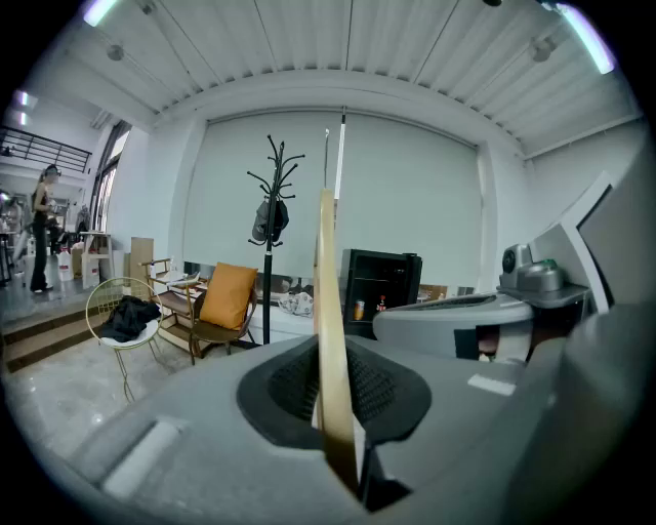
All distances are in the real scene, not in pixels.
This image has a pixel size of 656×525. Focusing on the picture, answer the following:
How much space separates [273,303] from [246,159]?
158.8cm

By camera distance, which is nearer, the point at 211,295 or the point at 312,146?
the point at 211,295

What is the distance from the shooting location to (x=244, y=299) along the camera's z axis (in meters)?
1.144

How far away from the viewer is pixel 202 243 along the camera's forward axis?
1.460 m

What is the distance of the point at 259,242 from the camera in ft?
4.733

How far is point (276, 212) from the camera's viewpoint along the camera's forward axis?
96.9 cm

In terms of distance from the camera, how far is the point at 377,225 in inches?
54.41

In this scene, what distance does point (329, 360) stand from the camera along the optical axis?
7.7 cm

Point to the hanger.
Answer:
(329,307)

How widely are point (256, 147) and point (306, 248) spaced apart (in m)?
1.267

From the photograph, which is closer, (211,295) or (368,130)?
(211,295)

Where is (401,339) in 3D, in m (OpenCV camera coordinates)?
(0.049, 0.052, 0.090)

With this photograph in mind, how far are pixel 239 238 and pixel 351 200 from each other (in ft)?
3.835

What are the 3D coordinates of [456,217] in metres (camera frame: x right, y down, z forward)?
(1.401, -0.473, 1.367)

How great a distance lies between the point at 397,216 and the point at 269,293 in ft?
4.247

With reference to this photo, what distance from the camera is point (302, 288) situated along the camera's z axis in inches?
64.98

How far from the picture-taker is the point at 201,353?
1.058 m
